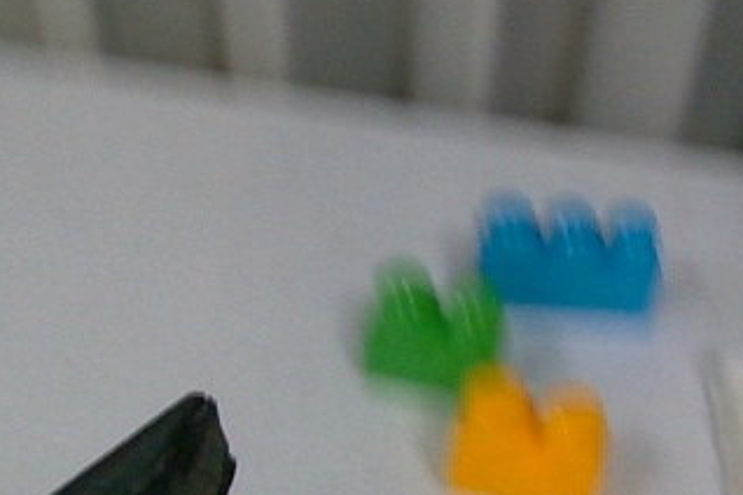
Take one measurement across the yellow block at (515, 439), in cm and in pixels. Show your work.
Real size ≈ 6.2 cm
Endpoints: (456, 427), (604, 458)
Size in the image = √((604 - 456)² + (458 - 427)²) = 151 px
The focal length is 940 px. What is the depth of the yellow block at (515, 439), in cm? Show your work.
Distance from the camera = focal length · real size / size in the image = 940 · 6.2 / 151 = 38.6 cm
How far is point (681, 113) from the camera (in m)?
0.67
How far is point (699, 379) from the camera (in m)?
0.48
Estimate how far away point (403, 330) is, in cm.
42.2
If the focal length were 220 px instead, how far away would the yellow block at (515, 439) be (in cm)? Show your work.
Distance from the camera = focal length · real size / size in the image = 220 · 6.2 / 151 = 9.0 cm
